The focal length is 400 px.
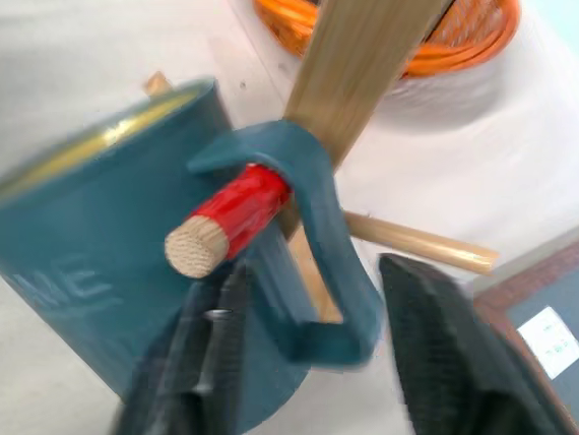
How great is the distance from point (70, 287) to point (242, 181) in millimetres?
47

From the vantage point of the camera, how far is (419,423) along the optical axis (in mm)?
75

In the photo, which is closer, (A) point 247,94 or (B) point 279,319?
(B) point 279,319

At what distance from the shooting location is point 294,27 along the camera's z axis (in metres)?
0.296

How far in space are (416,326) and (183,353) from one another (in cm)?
4.5

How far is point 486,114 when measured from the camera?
36.4 centimetres

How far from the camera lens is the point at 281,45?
1.012 ft

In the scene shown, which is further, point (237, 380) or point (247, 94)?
point (247, 94)

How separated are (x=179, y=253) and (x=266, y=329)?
0.049m

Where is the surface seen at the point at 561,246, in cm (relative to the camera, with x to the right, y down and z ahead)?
(21.6, 2.3, 32.4)

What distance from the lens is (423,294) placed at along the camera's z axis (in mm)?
78

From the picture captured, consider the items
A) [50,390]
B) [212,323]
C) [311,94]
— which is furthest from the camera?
[50,390]

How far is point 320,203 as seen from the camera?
9.4 cm

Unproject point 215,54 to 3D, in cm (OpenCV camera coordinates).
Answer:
(-5.4, -12.0, 29.3)

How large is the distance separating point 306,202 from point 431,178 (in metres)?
0.251

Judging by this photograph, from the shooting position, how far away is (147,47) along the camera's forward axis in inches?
11.24

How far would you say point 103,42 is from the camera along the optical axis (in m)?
0.280

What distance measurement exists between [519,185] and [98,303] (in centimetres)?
35.2

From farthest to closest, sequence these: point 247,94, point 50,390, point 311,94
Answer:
point 247,94 → point 50,390 → point 311,94

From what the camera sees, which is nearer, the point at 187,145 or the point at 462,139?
the point at 187,145

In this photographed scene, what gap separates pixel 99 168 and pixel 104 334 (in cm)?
4.4

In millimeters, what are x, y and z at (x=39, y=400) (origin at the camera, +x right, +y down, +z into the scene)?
(-118, 86, 180)

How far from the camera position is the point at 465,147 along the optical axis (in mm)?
340
